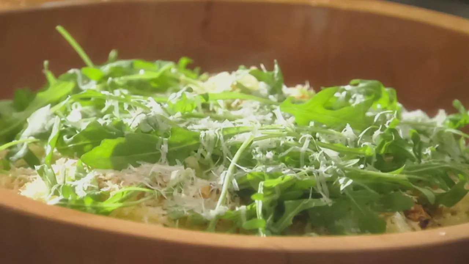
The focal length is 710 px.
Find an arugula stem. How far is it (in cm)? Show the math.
Pixel: (229, 180)
Opposite edges: (209, 229), (251, 135)
Size in pixels = sqrt((251 - 209)^2 + (229 - 135)^2) = 103 px
Physical size ≈ 5.5 cm
Distance from the camera = focal length * physical size / size in pixels = 710 * 5.5 / 103 = 37.9 cm
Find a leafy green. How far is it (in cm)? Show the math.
Pixel: (141, 150)
Opposite edges: (81, 159), (198, 140)
Size in pixels = sqrt((198 - 81)^2 + (159 - 140)^2) = 119 px
Physical size ≈ 6.5 cm
Distance from the camera = focal length * physical size / size in pixels = 710 * 6.5 / 119 = 38.8 cm
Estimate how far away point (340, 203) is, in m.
0.375
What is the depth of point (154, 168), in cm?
38.3
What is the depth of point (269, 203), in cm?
36.9
